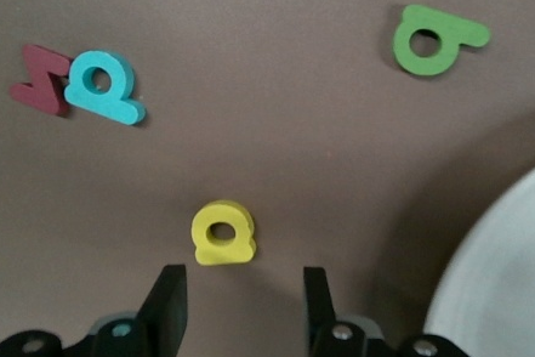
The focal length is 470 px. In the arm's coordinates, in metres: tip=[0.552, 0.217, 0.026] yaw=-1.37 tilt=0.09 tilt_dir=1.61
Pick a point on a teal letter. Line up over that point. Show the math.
Teal letter: pixel (106, 88)
Spot straight below the gripper: (257, 258)
Gap right in the image ≈ -0.062 m
Gap up in the image ≈ 0.072 m
Image right, in the arm's axes = (cos(yaw), sin(yaw)) = (cos(-1.37), sin(-1.37)) = (0.199, -0.980)
Image up, in the arm's axes = (-sin(yaw), cos(yaw)) = (0.980, 0.199)
Move = gap right × image right + gap up × image up = -0.062 × (0.199, -0.980) + 0.072 × (0.980, 0.199) = (0.058, 0.075) m
Goal = tip + move = (0.552, 0.217) + (0.058, 0.075) = (0.610, 0.292) m
Length of the move = √(0.058² + 0.075²) = 0.095 m
Lined up to begin with (within 0.02 m)? 0.095 ≥ 0.02, so no
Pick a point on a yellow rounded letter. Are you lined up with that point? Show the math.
Yellow rounded letter: pixel (223, 232)
Spot straight below the gripper: (257, 258)
Gap right in the image ≈ -0.014 m
Gap up in the image ≈ 0.011 m
Image right, in the arm's axes = (cos(yaw), sin(yaw)) = (cos(-1.37), sin(-1.37)) = (0.199, -0.980)
Image up, in the arm's axes = (-sin(yaw), cos(yaw)) = (0.980, 0.199)
Move = gap right × image right + gap up × image up = -0.014 × (0.199, -0.980) + 0.011 × (0.980, 0.199) = (0.008, 0.016) m
Goal = tip + move = (0.552, 0.217) + (0.008, 0.016) = (0.560, 0.233) m
Length of the move = √(0.008² + 0.016²) = 0.018 m
Lined up (within 0.02 m)? 0.018 < 0.02, so yes
